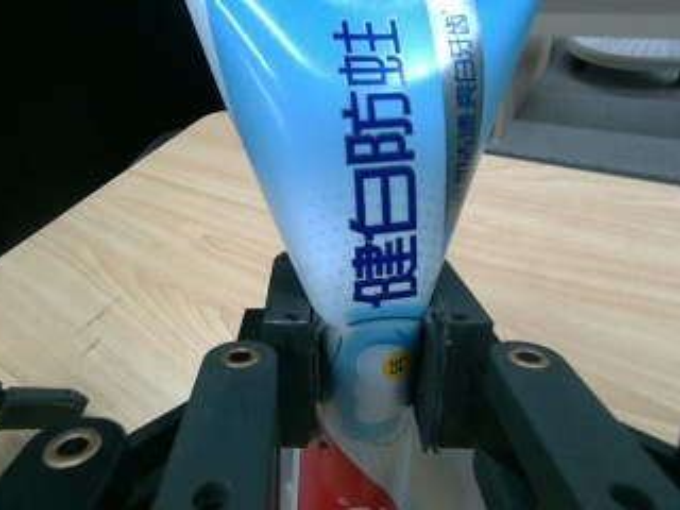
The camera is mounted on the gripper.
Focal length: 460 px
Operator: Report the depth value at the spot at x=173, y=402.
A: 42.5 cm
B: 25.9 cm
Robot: B: 25.9 cm
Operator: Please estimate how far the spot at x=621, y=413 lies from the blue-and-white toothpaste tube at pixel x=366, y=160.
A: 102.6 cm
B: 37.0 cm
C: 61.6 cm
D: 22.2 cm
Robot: D: 22.2 cm
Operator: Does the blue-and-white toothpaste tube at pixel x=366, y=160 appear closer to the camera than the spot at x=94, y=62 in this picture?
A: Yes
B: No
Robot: A: Yes
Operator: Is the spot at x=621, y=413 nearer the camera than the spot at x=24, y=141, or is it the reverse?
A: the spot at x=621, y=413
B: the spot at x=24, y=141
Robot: A: the spot at x=621, y=413
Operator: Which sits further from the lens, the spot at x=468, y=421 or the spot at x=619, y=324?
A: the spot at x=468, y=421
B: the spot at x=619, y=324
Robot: B: the spot at x=619, y=324
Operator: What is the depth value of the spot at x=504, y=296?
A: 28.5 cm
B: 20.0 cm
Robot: A: 28.5 cm
